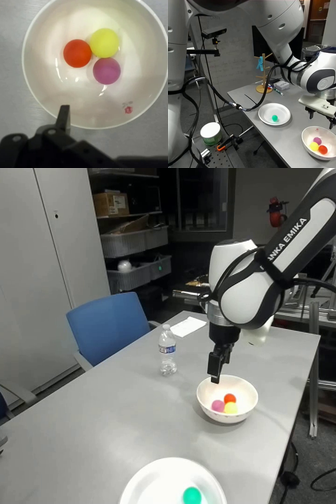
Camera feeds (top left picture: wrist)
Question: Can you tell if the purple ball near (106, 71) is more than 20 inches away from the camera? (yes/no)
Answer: no

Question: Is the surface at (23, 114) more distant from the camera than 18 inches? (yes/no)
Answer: no

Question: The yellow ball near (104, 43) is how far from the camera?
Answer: about 10 inches

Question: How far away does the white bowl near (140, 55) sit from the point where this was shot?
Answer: about 11 inches

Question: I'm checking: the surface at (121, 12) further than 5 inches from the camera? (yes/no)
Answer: yes

